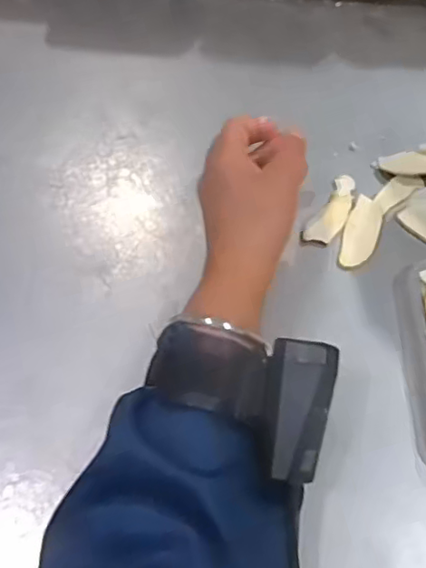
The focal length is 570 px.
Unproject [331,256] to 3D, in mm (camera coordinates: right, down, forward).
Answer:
(87, -20, 417)

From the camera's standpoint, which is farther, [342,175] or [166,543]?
[342,175]

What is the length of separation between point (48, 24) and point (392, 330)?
42.6 cm

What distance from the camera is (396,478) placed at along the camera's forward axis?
358 millimetres

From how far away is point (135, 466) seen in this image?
29.2 cm

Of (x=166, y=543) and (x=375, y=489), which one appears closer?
(x=166, y=543)

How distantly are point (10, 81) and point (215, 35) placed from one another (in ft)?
0.62

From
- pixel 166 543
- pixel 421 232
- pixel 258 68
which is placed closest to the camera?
pixel 166 543

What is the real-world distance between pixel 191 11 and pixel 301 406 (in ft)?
1.34

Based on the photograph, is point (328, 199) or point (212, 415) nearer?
point (212, 415)

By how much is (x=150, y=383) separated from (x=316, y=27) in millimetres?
383

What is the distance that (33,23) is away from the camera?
0.54 metres

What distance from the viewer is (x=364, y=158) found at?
1.478 ft

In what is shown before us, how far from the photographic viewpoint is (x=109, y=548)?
278mm

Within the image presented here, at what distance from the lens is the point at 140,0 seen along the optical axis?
0.55 meters

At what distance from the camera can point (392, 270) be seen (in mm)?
408

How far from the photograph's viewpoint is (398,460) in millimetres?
361

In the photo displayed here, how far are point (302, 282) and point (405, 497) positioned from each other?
0.14 metres

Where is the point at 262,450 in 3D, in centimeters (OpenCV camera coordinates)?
(2.7, 8.2, 31.2)

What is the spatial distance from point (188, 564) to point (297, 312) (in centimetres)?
17.0

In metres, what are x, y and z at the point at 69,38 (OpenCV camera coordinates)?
(-0.138, -0.234, 0.533)

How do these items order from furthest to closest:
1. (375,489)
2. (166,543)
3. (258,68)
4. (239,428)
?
(258,68)
(375,489)
(239,428)
(166,543)

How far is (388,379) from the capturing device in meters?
0.38
